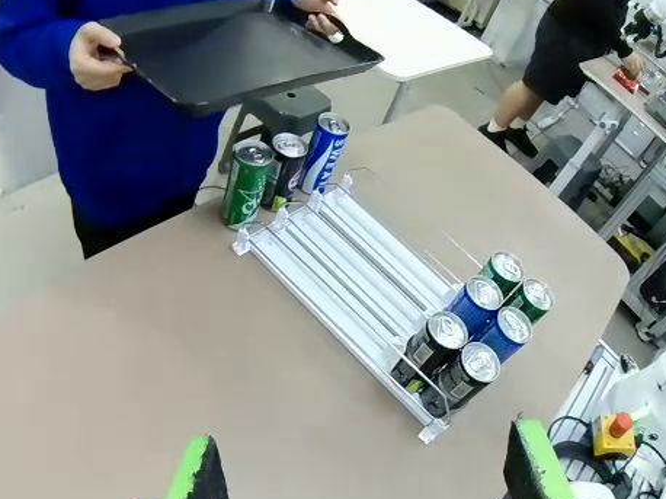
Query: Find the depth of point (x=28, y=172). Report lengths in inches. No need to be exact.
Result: 72 inches
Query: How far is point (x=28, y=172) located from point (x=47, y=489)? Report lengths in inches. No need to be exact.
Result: 68 inches
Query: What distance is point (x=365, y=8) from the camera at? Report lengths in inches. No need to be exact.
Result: 60 inches
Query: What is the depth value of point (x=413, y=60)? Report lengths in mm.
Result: 1359 millimetres
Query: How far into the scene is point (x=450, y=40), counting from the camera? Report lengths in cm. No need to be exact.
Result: 156 centimetres
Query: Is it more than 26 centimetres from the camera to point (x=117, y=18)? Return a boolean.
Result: True
